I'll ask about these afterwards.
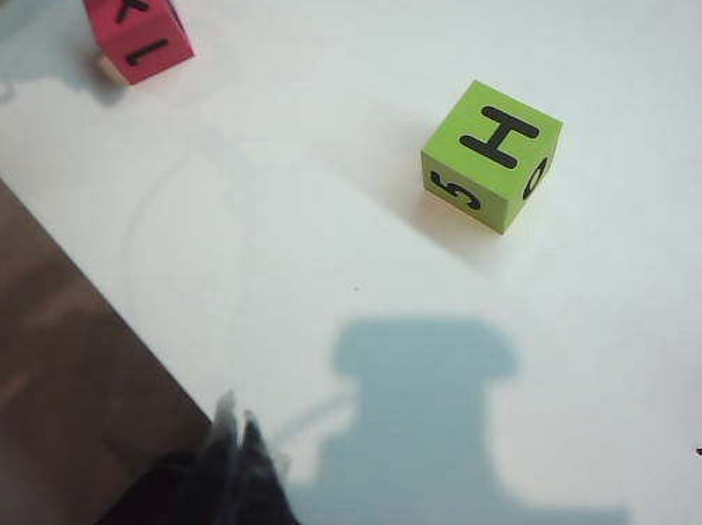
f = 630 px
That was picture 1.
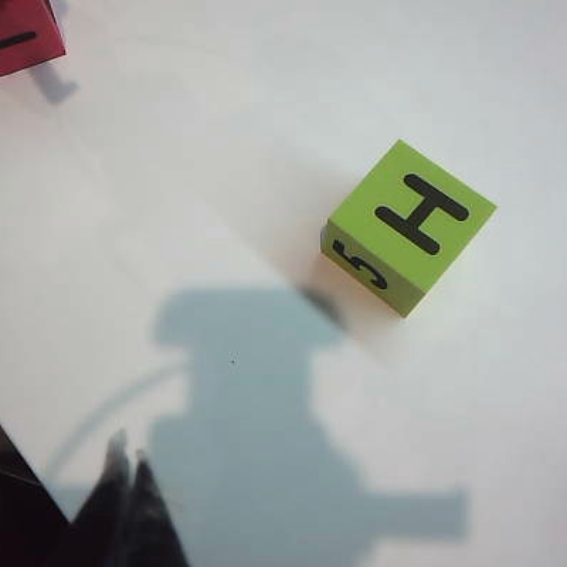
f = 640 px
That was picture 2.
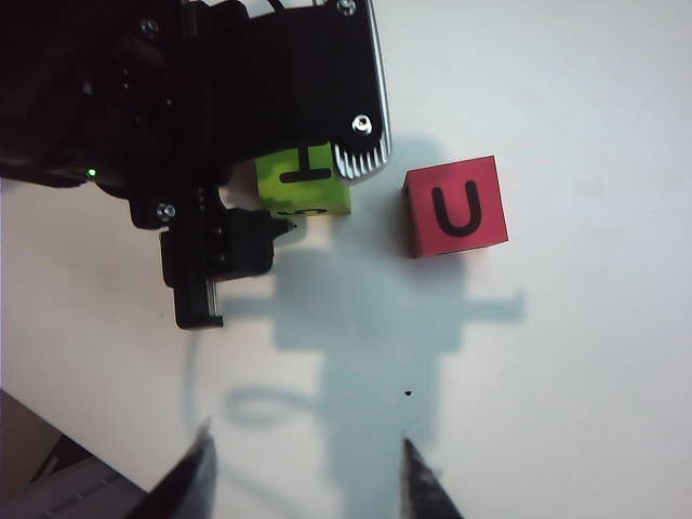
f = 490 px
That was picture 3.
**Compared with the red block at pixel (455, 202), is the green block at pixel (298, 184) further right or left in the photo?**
Left.

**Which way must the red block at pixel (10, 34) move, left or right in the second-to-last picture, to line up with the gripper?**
Right.

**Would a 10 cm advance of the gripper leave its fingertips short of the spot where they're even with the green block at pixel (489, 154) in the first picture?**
Yep.

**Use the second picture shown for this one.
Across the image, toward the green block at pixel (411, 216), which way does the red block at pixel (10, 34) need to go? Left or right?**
Right.

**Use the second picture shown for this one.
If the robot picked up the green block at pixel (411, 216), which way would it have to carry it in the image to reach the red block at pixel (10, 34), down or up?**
Up.

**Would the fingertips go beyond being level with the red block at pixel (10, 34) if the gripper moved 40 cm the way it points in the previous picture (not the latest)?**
Yep.

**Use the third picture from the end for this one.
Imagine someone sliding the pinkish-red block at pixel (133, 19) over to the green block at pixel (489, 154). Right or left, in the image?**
Right.

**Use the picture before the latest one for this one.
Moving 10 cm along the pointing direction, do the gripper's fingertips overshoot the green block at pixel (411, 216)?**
Nope.

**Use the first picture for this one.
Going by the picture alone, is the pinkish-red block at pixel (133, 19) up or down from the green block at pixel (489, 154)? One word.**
Up.

